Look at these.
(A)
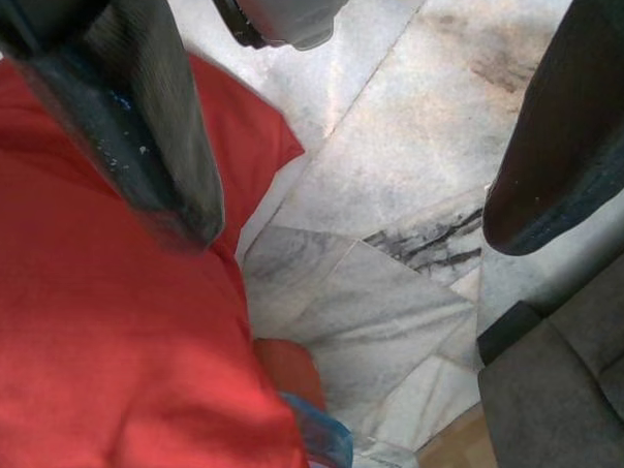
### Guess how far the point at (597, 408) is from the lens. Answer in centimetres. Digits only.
53.7

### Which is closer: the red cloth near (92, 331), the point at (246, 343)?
red cloth near (92, 331)

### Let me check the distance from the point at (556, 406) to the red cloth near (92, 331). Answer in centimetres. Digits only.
63.4

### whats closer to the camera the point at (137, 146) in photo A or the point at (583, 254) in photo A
point at (137, 146) in photo A

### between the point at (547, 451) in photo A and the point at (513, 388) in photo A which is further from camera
point at (513, 388) in photo A

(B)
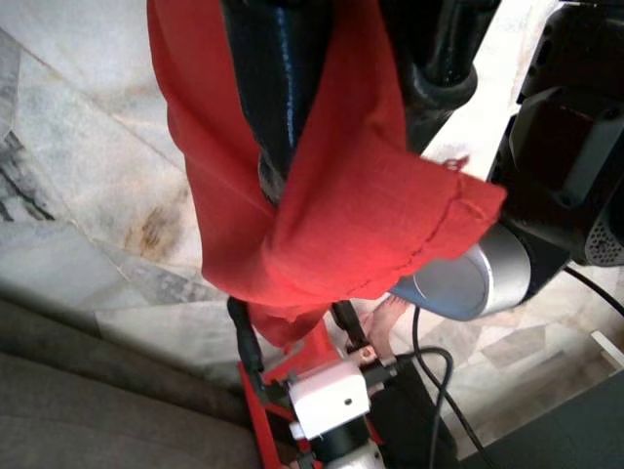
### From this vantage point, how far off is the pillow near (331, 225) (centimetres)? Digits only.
7.0

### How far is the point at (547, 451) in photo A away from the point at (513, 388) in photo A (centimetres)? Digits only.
11.3

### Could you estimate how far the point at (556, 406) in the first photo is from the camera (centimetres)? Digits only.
58.6

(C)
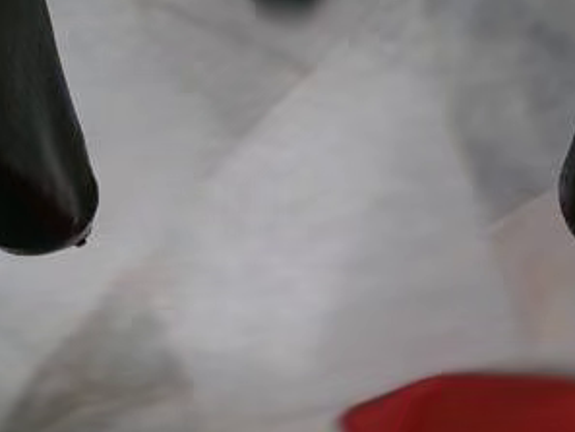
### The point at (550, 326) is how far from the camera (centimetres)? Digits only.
69.6

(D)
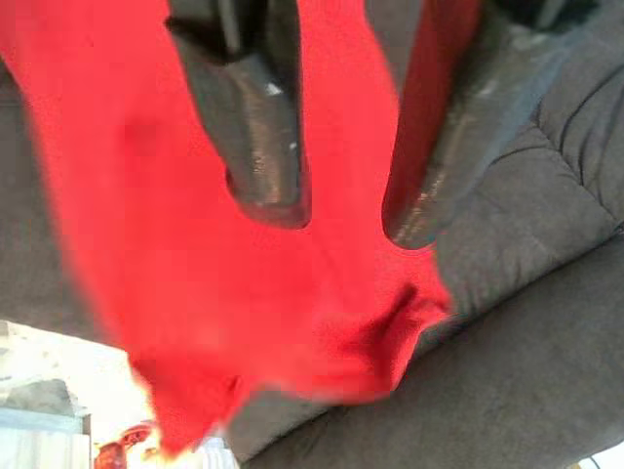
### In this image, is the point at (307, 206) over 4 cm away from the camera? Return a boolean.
True

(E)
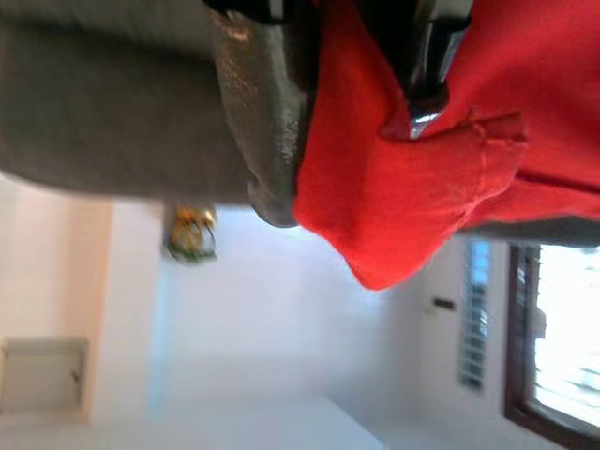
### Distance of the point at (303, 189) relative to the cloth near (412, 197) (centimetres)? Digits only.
1.8

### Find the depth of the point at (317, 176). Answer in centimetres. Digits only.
6.1

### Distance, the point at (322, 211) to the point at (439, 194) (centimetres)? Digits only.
1.9

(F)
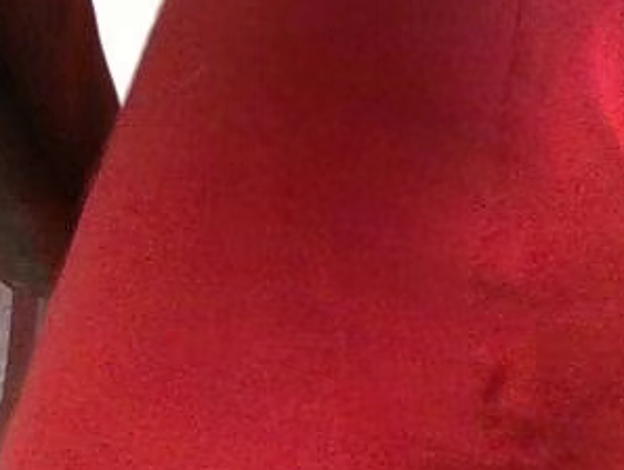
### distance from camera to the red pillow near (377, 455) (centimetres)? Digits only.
7.6

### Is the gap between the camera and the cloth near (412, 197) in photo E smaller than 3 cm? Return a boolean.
False

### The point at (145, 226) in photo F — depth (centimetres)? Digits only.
7.7

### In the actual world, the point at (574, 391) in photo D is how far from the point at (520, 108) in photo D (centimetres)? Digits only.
55.0

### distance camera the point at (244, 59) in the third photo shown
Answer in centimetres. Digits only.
63.6

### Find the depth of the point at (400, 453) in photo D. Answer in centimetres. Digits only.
50.9

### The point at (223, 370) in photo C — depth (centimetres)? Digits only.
68.4

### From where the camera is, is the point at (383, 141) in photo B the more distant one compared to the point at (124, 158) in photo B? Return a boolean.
False

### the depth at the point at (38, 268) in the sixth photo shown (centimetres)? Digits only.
7.7

